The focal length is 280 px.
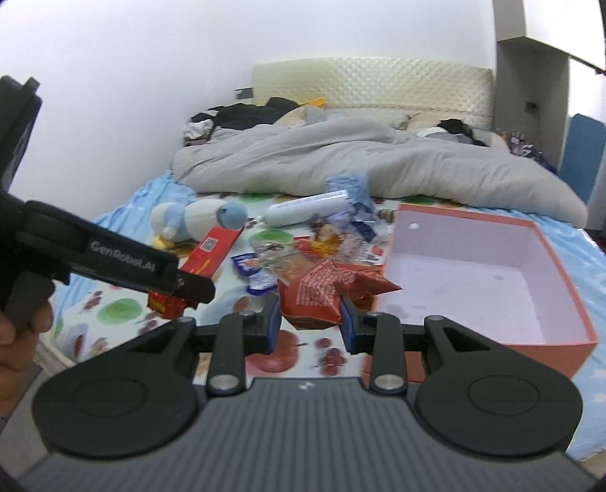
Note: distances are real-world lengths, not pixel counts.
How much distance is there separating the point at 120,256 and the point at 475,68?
2230 millimetres

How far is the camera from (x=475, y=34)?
1394mm

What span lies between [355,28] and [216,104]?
1.336m

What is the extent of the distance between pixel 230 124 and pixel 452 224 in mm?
1445

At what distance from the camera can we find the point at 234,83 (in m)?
2.076

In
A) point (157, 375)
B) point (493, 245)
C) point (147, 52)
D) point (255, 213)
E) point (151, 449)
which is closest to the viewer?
point (151, 449)

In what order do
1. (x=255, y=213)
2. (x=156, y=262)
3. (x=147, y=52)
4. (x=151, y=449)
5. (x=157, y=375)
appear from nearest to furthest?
(x=151, y=449), (x=157, y=375), (x=156, y=262), (x=255, y=213), (x=147, y=52)

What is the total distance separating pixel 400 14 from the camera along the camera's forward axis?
149.7 cm

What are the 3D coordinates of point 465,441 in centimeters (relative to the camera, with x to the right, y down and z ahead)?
(2.9, 3.8, 3.5)

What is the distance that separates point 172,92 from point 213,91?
0.535 meters

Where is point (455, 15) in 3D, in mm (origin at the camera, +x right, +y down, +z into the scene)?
(1075, -1601, 1366)

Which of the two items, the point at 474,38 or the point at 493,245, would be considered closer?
the point at 493,245

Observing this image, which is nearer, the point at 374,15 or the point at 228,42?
the point at 374,15

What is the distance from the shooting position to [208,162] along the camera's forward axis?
1.007 metres

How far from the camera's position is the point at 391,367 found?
2.48 inches

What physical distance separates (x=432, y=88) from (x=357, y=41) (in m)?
0.647

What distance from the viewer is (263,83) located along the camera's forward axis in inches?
76.61

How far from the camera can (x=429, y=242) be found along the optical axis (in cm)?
55.8

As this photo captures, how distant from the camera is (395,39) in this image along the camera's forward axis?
5.285 feet

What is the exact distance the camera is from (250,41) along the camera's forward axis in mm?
1857

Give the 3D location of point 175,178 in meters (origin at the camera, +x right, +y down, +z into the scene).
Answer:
(-0.572, -0.243, 1.103)

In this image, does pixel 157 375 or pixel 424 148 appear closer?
pixel 157 375

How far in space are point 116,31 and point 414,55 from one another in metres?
1.981
